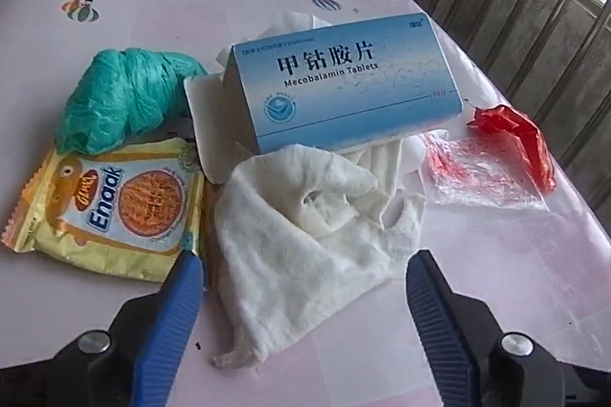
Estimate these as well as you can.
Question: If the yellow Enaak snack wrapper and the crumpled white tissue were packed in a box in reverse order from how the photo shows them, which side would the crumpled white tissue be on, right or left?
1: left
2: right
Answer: 1

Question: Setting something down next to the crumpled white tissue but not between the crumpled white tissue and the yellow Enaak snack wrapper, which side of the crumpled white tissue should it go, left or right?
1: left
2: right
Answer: 2

